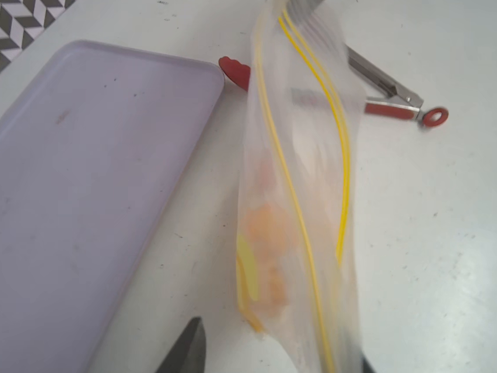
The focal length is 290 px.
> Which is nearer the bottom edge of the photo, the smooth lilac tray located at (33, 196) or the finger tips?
the finger tips
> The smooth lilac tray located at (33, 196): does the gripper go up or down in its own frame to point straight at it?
down
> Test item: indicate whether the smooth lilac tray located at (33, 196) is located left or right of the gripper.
left
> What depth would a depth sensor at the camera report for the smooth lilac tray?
32.2 cm
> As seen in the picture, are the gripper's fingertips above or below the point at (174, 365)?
above
